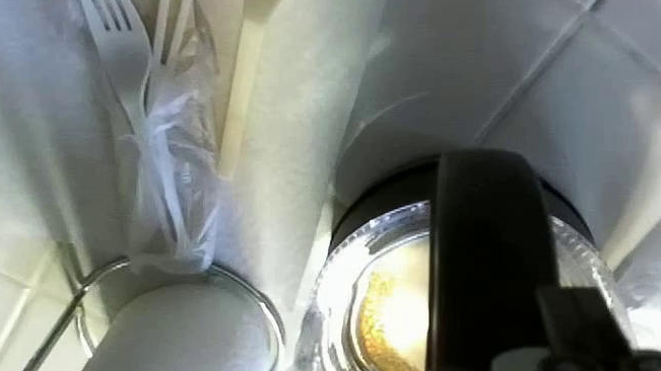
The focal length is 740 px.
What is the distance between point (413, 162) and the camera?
0.386m

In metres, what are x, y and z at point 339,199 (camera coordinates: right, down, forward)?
(0.005, 0.008, 0.402)

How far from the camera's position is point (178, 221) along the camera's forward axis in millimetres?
408

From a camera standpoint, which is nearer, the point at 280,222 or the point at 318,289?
the point at 318,289

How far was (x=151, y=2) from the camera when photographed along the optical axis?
0.354m

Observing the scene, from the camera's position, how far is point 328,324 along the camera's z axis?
0.358 m

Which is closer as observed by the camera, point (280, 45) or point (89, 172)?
point (280, 45)

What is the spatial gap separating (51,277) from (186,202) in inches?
4.25

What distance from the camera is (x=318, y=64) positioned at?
36.3 centimetres

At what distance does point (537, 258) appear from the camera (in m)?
0.198

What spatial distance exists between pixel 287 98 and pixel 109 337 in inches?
6.50

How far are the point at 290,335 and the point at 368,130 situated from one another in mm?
143

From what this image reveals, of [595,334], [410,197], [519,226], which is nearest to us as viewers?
[595,334]

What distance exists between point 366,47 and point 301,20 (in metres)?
0.032

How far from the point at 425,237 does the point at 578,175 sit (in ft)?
0.317

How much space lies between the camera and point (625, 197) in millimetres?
383

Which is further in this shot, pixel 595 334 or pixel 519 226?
pixel 519 226

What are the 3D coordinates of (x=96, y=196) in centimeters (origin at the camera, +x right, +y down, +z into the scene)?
(-12.2, 0.7, 41.6)

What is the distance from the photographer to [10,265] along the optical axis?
0.447m

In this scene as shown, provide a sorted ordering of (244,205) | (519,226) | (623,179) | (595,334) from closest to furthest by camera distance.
(595,334) → (519,226) → (623,179) → (244,205)

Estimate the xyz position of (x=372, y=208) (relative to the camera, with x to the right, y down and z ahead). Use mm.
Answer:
(20, 11, 363)

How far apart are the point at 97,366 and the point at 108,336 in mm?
33

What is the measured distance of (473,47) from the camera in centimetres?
35.5
